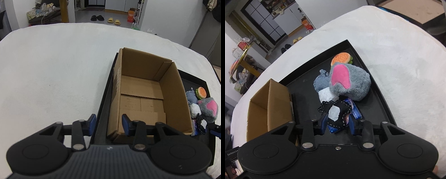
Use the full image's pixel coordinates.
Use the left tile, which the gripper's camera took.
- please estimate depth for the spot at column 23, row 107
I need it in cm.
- 23.3 cm.
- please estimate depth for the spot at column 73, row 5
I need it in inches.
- 49.0 in.
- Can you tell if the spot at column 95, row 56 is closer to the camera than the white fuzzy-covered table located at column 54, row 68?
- No.
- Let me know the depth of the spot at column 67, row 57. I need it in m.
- 0.364 m.
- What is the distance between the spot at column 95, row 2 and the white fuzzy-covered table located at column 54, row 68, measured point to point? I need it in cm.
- 318.2 cm.
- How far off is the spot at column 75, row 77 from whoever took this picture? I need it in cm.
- 31.3 cm.
